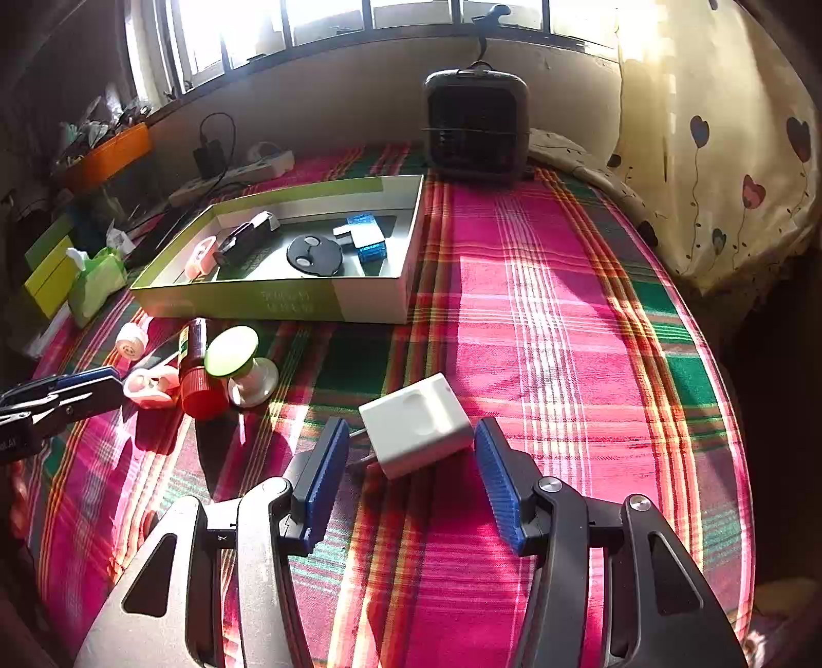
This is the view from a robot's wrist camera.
far object the black round disc at (312, 254) vs the white plug charger at (417, 425): black round disc
object width the white plug charger at (417, 425) (millimeters): 39
the black round disc at (312, 254)–the white plug charger at (417, 425) distance (millimeters): 147
